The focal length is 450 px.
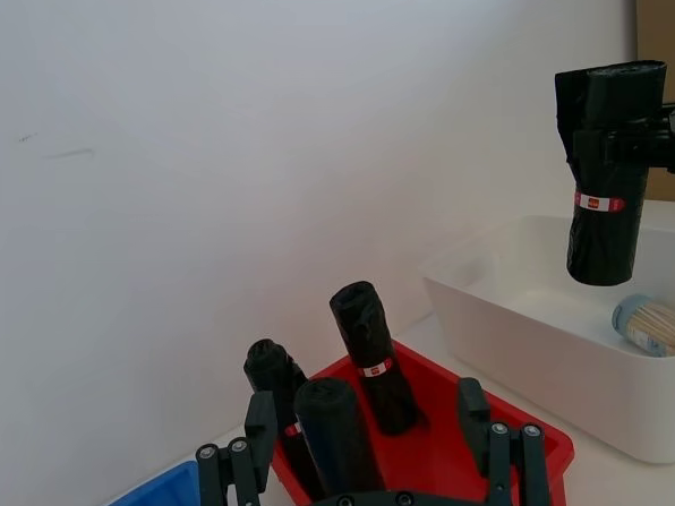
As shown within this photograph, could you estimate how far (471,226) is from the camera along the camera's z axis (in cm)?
66.8

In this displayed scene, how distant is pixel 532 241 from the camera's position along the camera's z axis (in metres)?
0.586

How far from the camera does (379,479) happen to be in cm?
31.0

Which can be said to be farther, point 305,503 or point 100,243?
point 100,243

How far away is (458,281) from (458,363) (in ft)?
0.343

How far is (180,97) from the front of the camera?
17.96 inches

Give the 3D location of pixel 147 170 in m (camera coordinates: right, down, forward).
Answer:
(-0.191, -0.083, 0.453)

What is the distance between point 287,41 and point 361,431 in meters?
0.414

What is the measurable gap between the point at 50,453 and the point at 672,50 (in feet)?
3.324

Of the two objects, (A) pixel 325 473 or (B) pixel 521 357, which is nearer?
(A) pixel 325 473

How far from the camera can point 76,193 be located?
16.82 inches

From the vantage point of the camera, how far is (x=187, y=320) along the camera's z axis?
495 mm

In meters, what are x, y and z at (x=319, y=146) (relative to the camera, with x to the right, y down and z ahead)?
(-0.021, -0.127, 0.534)

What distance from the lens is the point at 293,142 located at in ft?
1.700

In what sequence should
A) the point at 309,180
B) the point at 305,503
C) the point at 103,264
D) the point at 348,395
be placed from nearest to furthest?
the point at 348,395 → the point at 305,503 → the point at 103,264 → the point at 309,180

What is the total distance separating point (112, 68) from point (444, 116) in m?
0.406

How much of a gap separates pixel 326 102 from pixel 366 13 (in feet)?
0.395

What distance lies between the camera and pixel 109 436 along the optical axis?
476mm

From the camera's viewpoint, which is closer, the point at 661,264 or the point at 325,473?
the point at 325,473

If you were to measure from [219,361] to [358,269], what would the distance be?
0.677 feet

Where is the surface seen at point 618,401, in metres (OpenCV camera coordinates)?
(0.214, 0.113, 0.331)

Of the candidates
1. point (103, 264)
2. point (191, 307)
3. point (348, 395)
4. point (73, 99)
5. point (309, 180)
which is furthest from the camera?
point (309, 180)

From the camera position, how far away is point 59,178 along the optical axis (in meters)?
0.419
